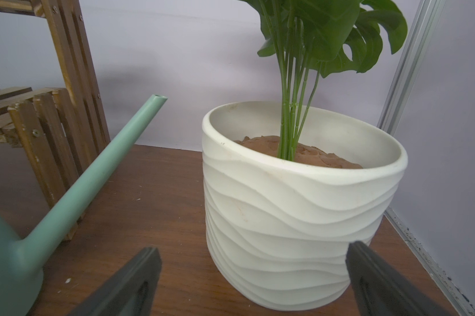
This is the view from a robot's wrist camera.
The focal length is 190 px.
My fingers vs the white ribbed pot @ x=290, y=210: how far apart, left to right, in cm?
3.0 centimeters right

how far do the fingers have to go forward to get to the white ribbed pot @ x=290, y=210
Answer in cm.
3.6 centimeters

